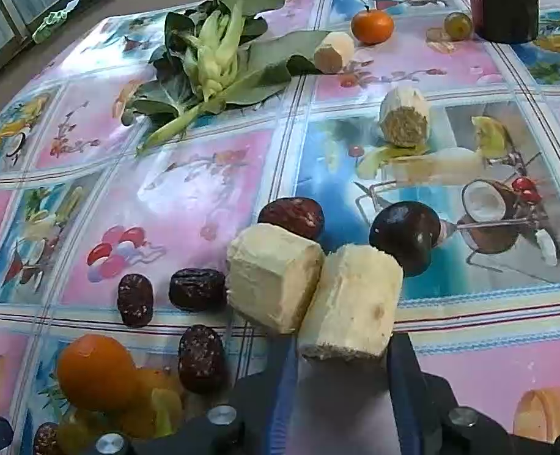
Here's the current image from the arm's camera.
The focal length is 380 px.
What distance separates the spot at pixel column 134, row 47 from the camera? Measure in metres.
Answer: Depth: 0.366 metres.
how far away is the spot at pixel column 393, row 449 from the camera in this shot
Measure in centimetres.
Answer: I'd estimate 9.4 centimetres.
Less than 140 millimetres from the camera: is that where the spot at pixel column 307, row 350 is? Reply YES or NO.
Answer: YES.
